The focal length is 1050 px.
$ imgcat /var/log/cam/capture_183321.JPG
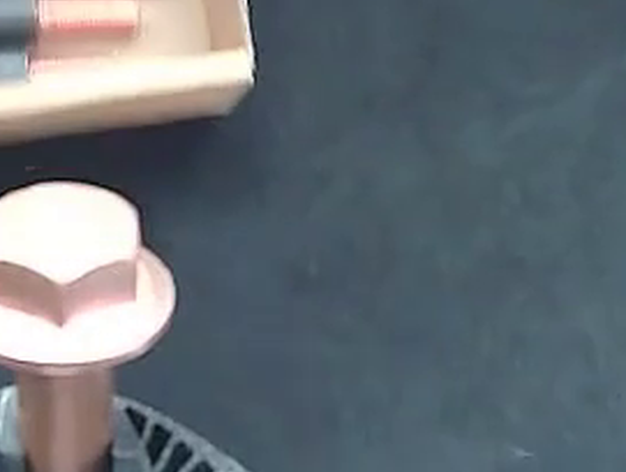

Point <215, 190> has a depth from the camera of 32.0 cm.
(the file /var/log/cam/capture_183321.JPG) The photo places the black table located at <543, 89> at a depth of 35.7 cm.
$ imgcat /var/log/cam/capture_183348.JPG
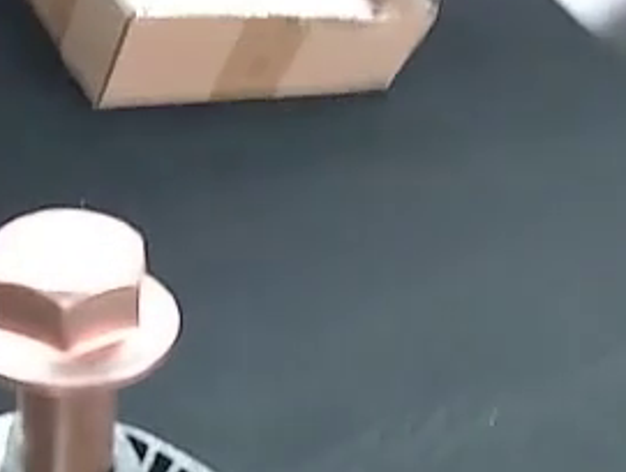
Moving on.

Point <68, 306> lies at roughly 9.5 cm from the camera.
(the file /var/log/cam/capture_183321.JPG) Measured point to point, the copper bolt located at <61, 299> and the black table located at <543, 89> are 28.1 cm apart.
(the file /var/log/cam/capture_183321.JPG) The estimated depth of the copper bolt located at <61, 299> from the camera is 9.9 cm.
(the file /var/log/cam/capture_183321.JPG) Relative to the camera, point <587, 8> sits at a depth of 36.6 cm.
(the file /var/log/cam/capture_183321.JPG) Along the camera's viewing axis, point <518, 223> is 34.9 cm out.
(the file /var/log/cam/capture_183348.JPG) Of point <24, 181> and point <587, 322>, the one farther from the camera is point <587, 322>.
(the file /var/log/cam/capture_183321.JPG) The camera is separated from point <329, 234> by 32.9 cm.
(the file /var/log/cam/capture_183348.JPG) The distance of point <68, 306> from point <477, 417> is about 37.8 cm.
